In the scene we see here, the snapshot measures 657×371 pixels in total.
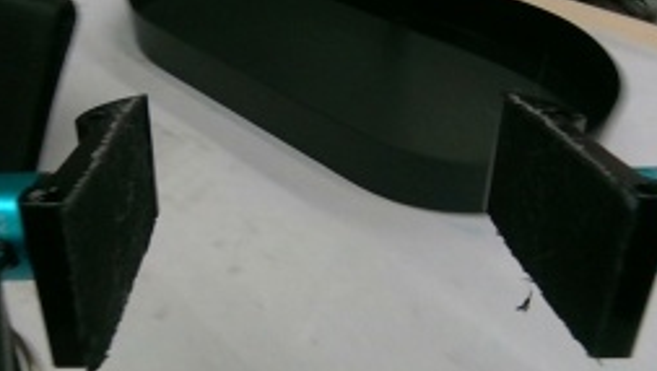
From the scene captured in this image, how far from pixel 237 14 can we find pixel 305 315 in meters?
0.234

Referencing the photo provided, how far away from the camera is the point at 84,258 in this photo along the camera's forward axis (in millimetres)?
75

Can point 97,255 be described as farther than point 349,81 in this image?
No

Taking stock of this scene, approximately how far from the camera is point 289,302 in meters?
0.210

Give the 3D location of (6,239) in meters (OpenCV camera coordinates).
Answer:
(-0.045, 0.008, 0.075)

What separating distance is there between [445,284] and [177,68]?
0.184 meters

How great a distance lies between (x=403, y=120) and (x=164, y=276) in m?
0.143

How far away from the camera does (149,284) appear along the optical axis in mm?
213

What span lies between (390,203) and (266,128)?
7.4 cm

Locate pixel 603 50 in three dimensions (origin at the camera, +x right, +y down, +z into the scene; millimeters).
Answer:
(134, -67, 287)

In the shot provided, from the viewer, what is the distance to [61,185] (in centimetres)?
7.3

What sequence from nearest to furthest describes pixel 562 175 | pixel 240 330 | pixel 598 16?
pixel 562 175 < pixel 240 330 < pixel 598 16

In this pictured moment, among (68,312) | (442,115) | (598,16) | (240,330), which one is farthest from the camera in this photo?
(598,16)

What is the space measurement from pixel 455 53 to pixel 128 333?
0.241 meters

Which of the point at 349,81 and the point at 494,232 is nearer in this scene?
the point at 494,232

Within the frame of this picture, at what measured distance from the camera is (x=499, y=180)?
0.113 m

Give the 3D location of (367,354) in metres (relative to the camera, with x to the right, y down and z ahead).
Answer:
(0.013, 0.058, 0.197)

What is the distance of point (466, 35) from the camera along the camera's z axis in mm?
348

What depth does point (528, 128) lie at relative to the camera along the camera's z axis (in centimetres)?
10.2

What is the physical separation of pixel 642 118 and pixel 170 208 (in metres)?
0.239

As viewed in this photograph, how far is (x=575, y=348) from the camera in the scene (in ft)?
0.665

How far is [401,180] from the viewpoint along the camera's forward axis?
9.43 inches

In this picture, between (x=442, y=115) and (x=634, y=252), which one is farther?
(x=442, y=115)
